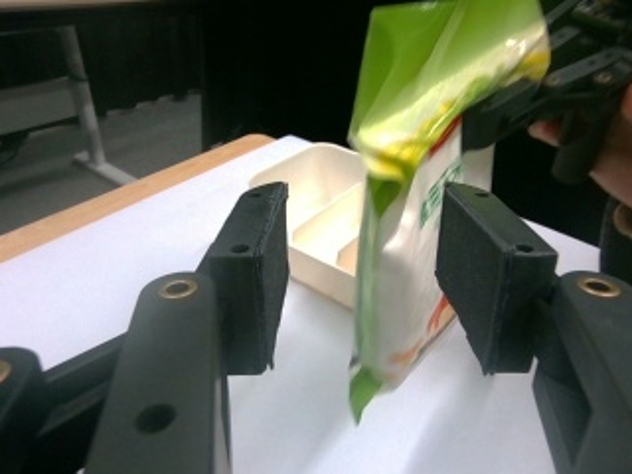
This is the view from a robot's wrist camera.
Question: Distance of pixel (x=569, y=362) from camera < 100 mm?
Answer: Yes.

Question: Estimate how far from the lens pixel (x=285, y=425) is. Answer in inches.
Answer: 12.4 in.

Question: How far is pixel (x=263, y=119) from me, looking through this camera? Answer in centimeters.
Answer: 146.6 cm.

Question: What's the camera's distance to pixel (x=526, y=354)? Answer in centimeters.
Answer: 8.2 cm.

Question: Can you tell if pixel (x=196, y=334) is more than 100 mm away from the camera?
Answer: No.

